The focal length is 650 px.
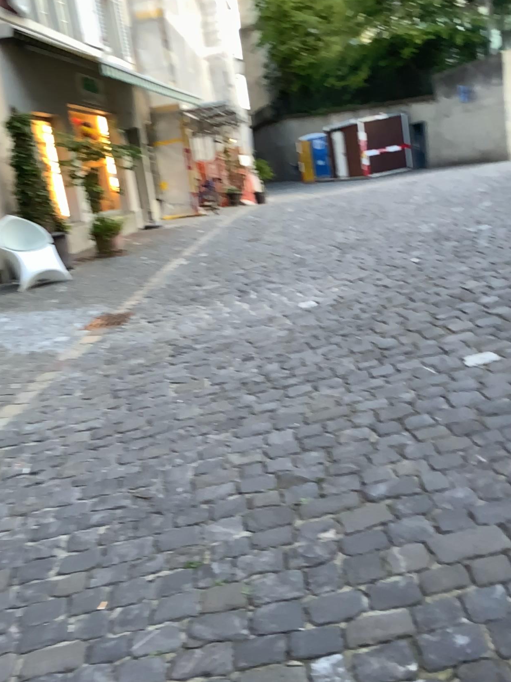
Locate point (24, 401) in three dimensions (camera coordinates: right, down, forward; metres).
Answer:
(-1.42, 0.37, 4.05)

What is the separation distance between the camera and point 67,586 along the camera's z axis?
2.18m

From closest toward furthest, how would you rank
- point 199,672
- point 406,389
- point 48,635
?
point 199,672 < point 48,635 < point 406,389

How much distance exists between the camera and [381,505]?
2.21m

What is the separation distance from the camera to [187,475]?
8.94ft

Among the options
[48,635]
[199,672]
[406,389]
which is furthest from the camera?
[406,389]

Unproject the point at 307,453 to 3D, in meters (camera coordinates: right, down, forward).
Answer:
(0.21, 0.46, 2.68)

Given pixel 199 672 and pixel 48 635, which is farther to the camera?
pixel 48 635

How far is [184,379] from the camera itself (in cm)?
385

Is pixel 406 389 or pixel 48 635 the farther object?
pixel 406 389

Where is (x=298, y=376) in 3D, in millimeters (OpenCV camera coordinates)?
(229, 190, 3501)

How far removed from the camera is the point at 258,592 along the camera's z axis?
1950 mm

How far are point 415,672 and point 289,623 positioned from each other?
1.22 ft

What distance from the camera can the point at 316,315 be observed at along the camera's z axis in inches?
179

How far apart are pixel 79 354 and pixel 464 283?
2.78 metres

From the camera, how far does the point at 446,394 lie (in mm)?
2904

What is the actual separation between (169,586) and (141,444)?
1117 mm

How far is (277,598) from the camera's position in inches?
75.1

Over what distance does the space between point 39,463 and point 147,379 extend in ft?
3.20

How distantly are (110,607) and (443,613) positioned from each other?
0.98 m

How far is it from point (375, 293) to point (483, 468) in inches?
103

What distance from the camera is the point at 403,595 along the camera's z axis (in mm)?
1797
